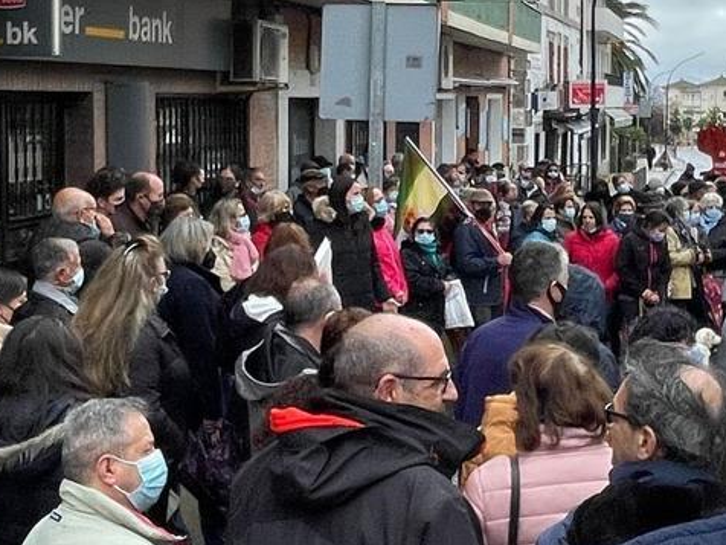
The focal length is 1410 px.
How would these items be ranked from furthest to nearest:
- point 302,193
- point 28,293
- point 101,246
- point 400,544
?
1. point 302,193
2. point 101,246
3. point 28,293
4. point 400,544

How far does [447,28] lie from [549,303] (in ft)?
54.4

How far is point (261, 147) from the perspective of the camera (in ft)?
56.8

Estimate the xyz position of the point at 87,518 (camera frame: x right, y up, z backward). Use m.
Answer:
(-0.63, -0.57, -3.30)

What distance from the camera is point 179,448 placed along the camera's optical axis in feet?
17.6

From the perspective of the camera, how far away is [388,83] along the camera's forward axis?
8.64 metres

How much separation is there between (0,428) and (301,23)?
1442 centimetres

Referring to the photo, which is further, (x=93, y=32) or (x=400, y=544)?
(x=93, y=32)

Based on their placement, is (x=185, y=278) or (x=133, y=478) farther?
(x=185, y=278)

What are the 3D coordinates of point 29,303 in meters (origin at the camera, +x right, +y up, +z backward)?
(-1.36, -0.12, -5.83)

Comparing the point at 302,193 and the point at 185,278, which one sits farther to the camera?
the point at 302,193

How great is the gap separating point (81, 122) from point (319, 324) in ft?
24.3

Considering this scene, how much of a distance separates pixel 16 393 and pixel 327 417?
5.85 ft

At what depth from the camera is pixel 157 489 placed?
3.61 metres

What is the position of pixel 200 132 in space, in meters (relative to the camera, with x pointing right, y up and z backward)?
(-1.81, 1.56, -15.81)

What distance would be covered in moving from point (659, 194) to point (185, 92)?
4.91m

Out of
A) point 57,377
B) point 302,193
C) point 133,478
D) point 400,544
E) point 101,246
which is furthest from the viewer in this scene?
point 302,193

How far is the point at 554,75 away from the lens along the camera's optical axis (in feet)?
157

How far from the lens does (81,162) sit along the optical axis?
12.3 m

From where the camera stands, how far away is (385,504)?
288 cm

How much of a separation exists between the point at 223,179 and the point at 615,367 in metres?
6.93

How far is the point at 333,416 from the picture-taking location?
2.99 meters

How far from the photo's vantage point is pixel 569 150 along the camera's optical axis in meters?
53.1
